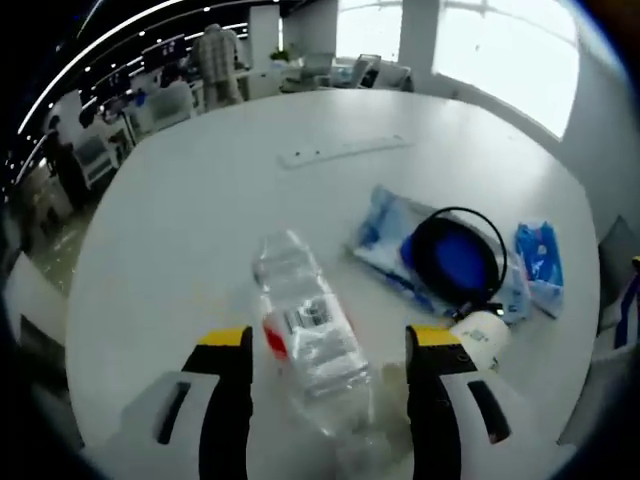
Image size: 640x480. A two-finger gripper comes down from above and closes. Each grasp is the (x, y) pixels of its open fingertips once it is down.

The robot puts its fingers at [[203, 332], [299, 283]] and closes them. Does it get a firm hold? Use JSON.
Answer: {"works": false, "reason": "finger_hits_object"}

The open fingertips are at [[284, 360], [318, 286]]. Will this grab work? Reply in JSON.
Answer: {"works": false, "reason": "too_narrow"}

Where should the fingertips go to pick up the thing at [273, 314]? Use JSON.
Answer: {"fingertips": [[253, 333], [345, 300]]}

